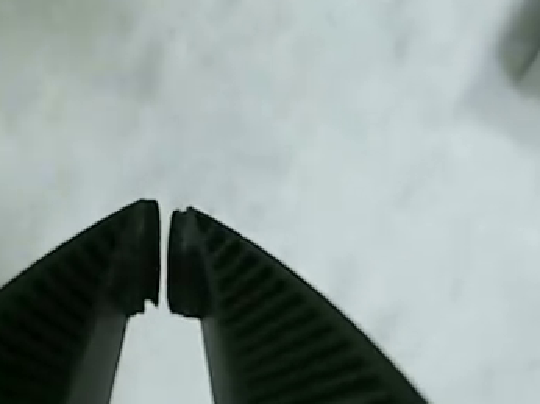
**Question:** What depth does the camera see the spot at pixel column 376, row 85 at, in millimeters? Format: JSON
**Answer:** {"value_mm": 180}

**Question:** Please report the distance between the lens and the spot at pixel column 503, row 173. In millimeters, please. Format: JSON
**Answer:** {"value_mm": 190}

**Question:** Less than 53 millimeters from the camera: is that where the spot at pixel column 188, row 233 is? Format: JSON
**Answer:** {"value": false}

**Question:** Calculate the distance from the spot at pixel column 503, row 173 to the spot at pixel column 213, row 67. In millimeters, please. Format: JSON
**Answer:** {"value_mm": 81}

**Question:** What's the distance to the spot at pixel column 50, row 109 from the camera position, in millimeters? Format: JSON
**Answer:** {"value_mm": 170}

